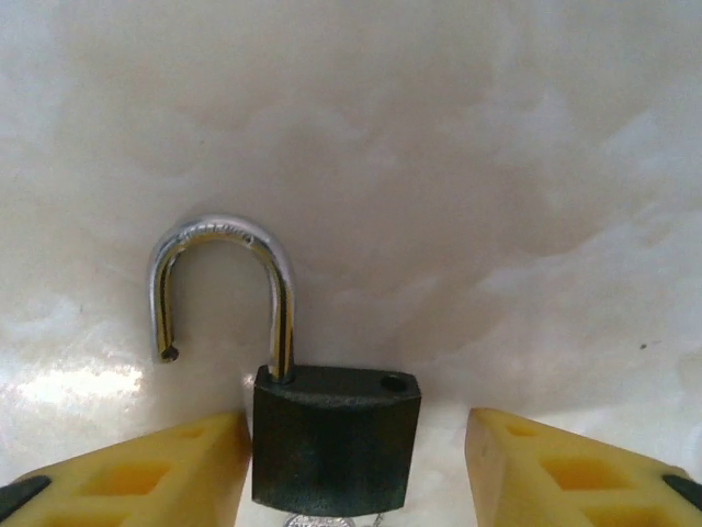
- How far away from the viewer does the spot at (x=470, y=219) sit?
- Approx. 3.2 inches
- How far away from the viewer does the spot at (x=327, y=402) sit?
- Approx. 3.1 inches
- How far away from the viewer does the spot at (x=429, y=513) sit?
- Approx. 4.2 inches
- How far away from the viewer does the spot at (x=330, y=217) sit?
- Approx. 3.1 inches
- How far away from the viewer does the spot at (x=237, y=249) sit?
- Approx. 3.1 inches
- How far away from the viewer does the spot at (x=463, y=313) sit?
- Approx. 3.5 inches
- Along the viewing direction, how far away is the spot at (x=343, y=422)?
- Approx. 3.1 inches
